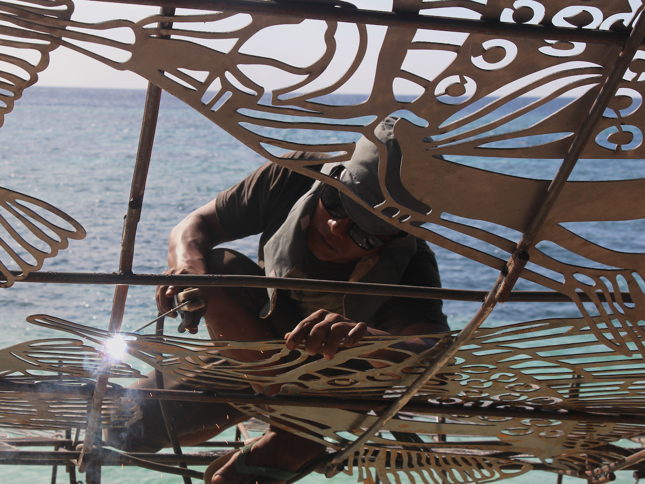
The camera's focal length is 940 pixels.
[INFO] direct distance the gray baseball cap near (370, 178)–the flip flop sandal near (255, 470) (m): 0.61
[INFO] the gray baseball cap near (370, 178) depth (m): 1.59
